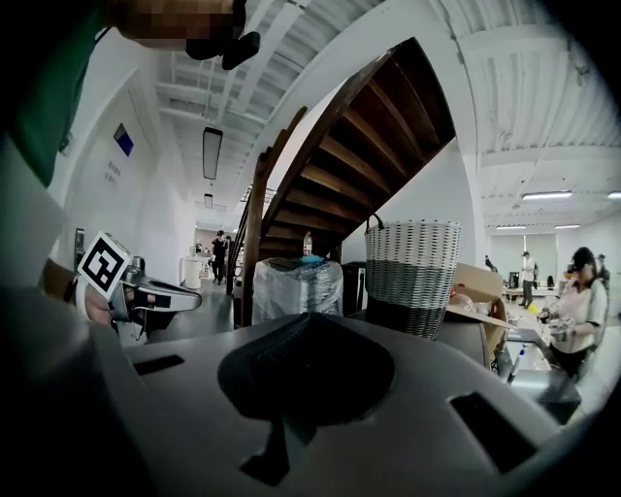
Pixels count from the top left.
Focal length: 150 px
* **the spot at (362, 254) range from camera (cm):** 205
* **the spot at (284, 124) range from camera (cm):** 120
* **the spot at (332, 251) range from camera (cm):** 257
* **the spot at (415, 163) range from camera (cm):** 139
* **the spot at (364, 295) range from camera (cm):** 139
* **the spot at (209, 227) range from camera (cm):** 522
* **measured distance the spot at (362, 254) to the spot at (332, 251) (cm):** 64
